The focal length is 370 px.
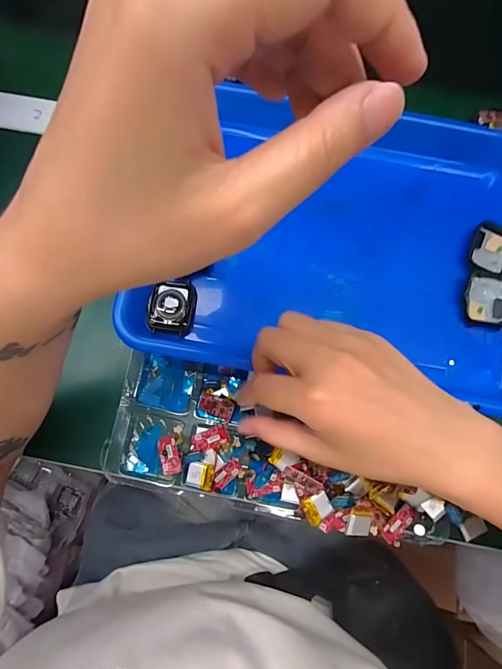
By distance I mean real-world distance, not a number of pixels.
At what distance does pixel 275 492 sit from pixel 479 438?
145 millimetres

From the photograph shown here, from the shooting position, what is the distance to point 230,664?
0.212m

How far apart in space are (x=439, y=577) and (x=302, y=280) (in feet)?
2.147

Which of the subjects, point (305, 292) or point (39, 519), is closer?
point (305, 292)

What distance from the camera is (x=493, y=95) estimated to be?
5.530 feet

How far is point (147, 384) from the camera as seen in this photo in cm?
29.6

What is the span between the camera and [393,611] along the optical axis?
1.128ft

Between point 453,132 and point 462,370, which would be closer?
point 462,370

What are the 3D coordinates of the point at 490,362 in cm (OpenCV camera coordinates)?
(19.0, 2.4, 30.8)

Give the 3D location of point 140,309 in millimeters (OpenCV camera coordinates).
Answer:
(-88, -19, 284)

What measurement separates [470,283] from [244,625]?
308mm

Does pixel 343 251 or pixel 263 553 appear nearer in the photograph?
pixel 343 251

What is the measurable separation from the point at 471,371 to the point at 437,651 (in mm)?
256

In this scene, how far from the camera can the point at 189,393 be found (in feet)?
0.970

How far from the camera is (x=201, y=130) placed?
0.303 feet

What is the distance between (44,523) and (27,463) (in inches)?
5.58

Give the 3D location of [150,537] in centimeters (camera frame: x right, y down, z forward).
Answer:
(-10.7, 21.4, 37.1)

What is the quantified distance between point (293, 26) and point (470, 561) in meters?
0.828

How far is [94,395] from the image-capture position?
31.6 cm

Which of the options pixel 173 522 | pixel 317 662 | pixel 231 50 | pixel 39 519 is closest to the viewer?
pixel 231 50

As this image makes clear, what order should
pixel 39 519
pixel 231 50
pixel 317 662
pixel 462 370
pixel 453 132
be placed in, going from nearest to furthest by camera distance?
1. pixel 231 50
2. pixel 317 662
3. pixel 462 370
4. pixel 453 132
5. pixel 39 519

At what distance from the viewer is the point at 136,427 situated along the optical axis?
288mm

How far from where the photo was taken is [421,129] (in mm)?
346
